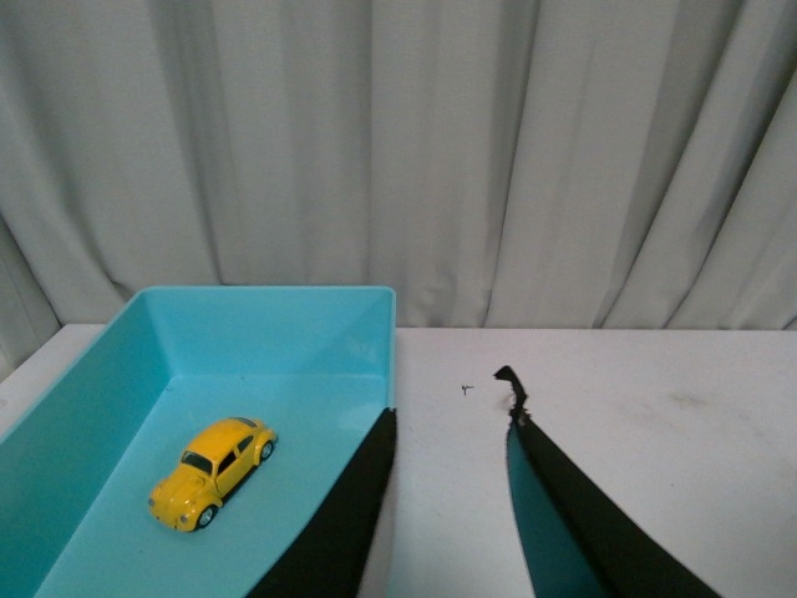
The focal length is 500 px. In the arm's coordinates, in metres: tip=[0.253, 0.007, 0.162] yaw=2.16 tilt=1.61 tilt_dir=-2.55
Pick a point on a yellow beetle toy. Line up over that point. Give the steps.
Yellow beetle toy: pixel (213, 471)
Going straight down, the gripper lands: below the image
Offset right in the image ≈ -0.138 m
Offset up in the image ≈ 0.181 m
Image right, in the arm's axes = (cos(yaw), sin(yaw)) = (cos(2.16), sin(2.16)) = (-0.556, 0.831)
Image up, in the arm's axes = (-sin(yaw), cos(yaw)) = (-0.831, -0.556)
Move = offset right * image right + offset up * image up = -0.138 * (-0.556, 0.831) + 0.181 * (-0.831, -0.556) = (-0.074, -0.215) m
Goal = tip + move = (0.253, 0.007) + (-0.074, -0.215) = (0.179, -0.208) m
Distance to move = sqrt((-0.074)^2 + (-0.215)^2) = 0.227 m
Lined up before the move (within 0.02 m)? 0.227 >= 0.02, so no
